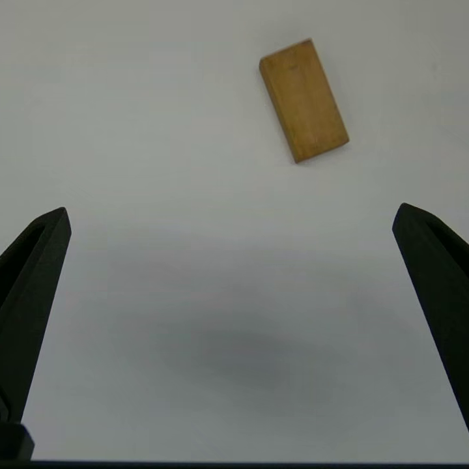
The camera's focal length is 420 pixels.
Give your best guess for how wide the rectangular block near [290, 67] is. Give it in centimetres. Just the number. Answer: 3.3
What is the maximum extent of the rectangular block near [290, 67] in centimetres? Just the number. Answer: 6.4
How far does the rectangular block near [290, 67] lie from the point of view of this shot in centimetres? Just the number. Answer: 24.3
